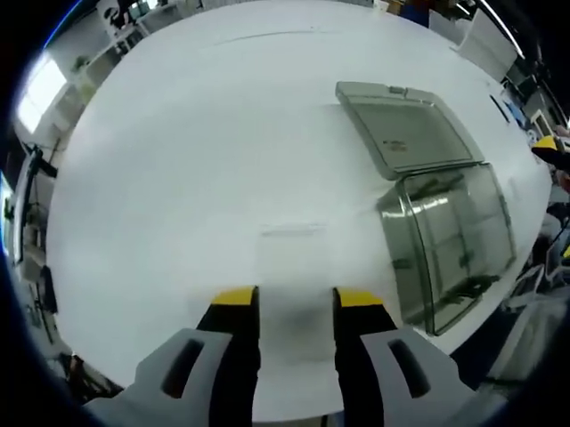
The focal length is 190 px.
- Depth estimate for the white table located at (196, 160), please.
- Somewhere near 0.164 m.
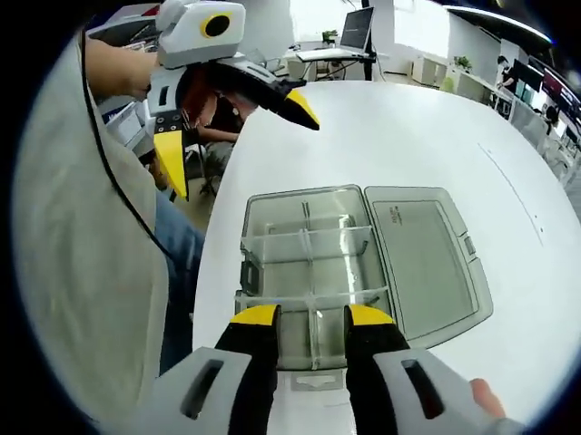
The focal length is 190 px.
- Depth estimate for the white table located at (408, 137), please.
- Somewhere near 0.316 m.
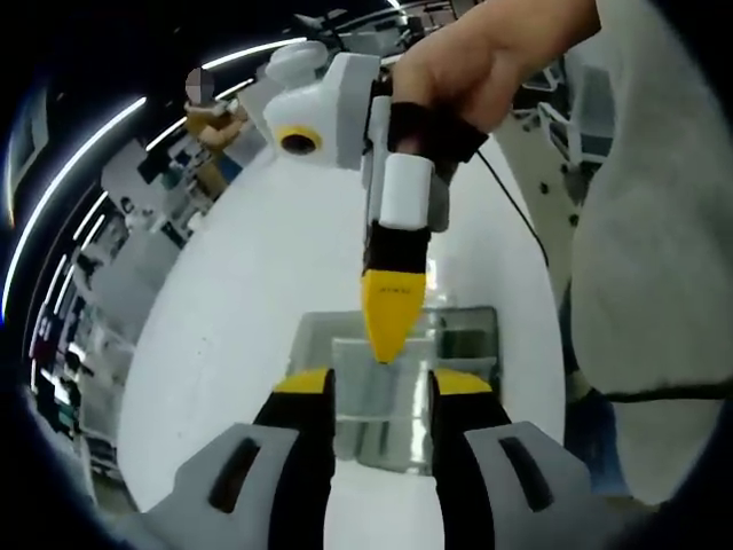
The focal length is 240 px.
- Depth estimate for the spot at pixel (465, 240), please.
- Somewhere near 0.330 m.
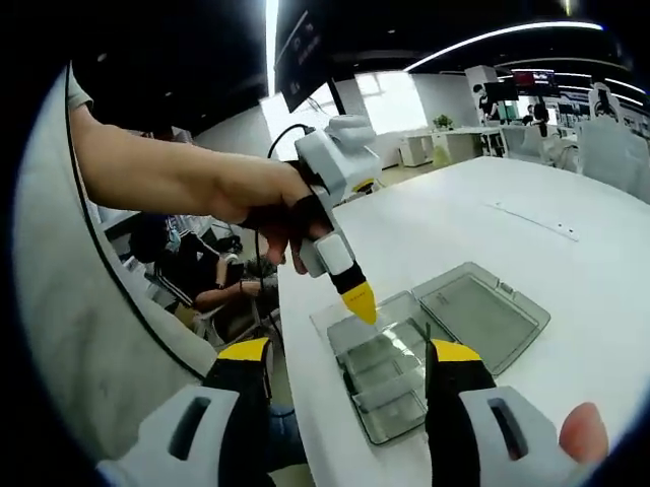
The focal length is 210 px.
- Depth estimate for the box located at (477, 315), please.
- Somewhere near 0.222 m.
